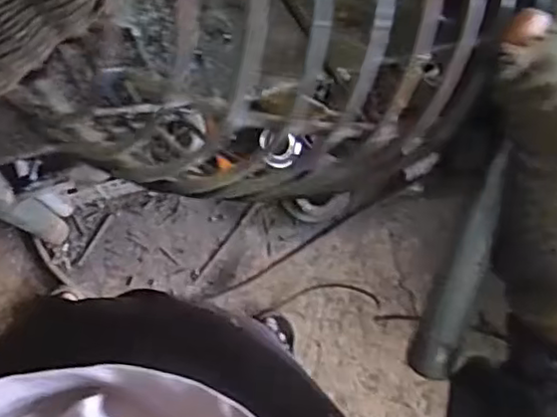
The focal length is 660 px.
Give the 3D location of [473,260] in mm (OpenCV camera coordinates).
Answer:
(87, 23, 315)

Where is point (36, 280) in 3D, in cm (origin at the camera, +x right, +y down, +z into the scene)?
(-47.1, 13.8, 124.1)

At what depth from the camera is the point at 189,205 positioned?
1.296 metres

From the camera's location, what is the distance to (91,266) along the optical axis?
125.1 centimetres

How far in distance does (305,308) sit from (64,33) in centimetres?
117.3

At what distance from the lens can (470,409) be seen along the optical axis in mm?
342

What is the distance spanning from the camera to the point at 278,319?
1.288 metres

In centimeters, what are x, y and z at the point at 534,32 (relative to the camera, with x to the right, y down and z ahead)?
(9.0, -6.4, 24.5)

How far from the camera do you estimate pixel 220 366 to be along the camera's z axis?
344 millimetres

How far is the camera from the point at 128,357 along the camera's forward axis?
14.19 inches

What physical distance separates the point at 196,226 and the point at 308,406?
0.982 metres

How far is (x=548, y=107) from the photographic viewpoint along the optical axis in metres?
0.254

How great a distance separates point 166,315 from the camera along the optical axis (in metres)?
0.368

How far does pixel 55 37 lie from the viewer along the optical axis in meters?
0.176

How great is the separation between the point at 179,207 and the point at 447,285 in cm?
101.4
